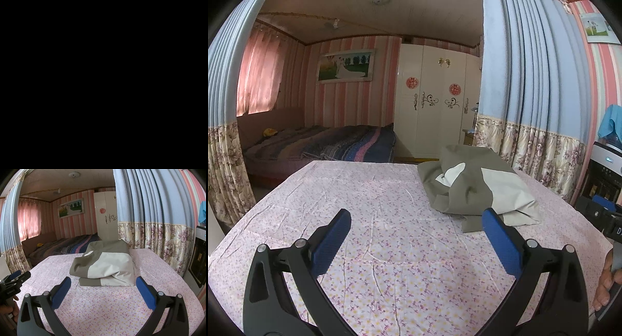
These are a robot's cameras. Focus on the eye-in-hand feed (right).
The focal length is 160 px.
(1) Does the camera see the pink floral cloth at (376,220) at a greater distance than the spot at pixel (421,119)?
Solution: no
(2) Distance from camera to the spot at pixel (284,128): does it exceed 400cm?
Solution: no
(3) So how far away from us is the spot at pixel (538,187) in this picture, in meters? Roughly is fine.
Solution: approx. 0.52m
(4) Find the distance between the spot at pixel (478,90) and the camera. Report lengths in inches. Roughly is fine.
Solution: approx. 102in
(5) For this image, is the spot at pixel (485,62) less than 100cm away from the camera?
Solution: yes
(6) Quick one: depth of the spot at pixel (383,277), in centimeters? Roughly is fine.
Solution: approx. 19cm
